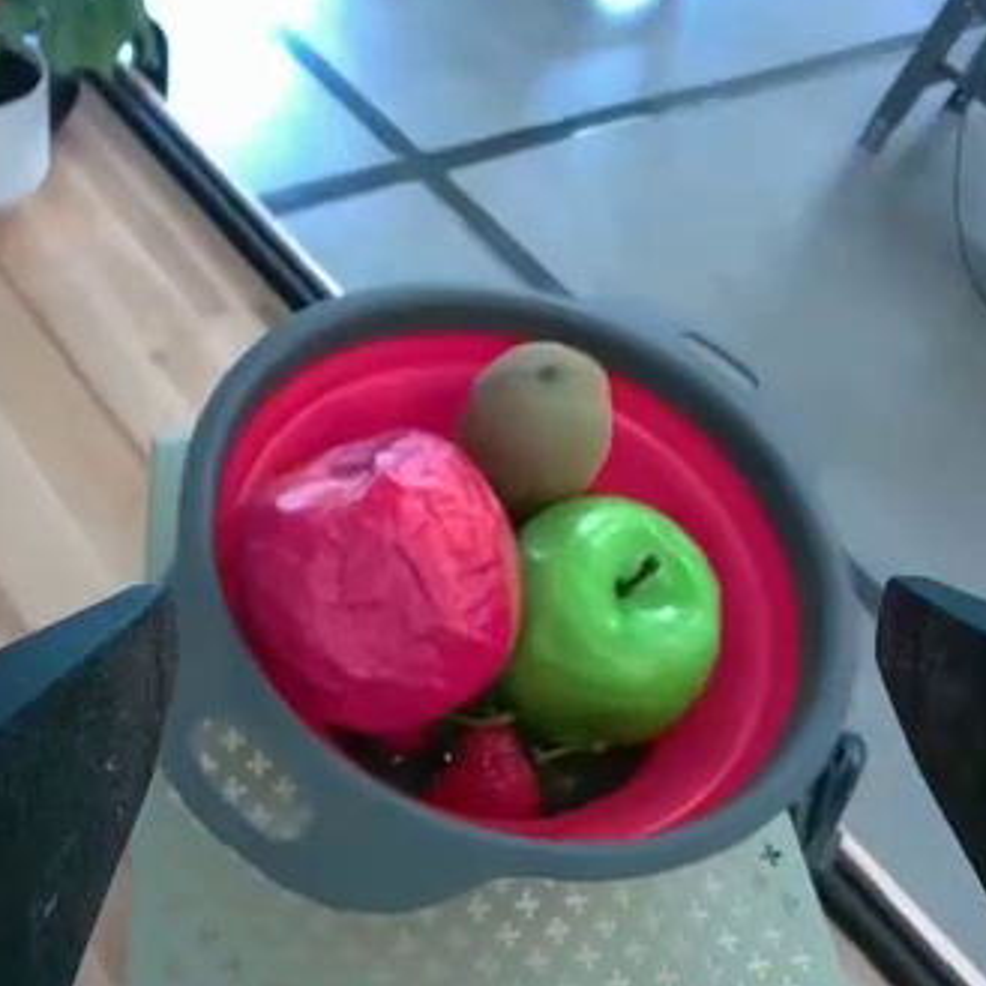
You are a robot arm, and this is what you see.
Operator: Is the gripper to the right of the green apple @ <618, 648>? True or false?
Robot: false
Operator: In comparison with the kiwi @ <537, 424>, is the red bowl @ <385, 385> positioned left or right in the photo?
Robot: left
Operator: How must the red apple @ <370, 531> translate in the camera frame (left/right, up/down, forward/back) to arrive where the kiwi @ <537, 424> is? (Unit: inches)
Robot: 1.8 inches to the right, 1.1 inches up, 2.7 inches forward
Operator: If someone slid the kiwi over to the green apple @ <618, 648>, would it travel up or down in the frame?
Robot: down
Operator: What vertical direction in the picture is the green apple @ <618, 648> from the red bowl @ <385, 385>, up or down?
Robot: down
